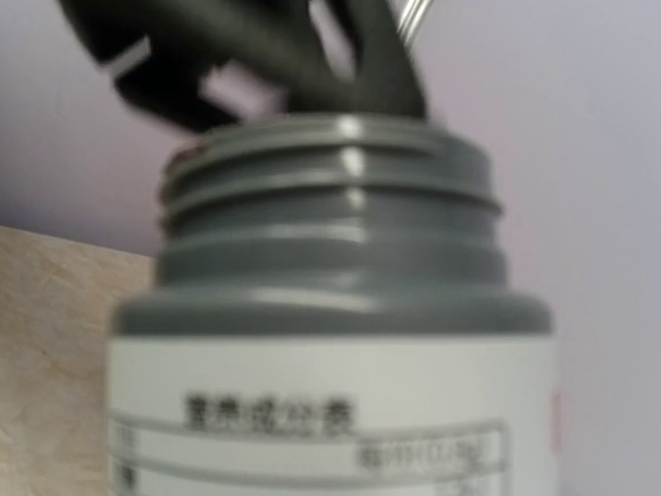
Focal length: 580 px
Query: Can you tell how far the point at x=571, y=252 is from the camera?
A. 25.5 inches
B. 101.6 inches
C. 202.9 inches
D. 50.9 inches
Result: A
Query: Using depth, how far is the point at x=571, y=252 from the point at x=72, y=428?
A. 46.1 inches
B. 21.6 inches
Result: B
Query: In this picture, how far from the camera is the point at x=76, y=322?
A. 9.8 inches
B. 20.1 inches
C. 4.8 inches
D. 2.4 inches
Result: B
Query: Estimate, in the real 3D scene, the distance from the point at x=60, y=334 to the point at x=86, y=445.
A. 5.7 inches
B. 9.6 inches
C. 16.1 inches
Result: A
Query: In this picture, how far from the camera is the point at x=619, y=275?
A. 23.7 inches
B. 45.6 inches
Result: A
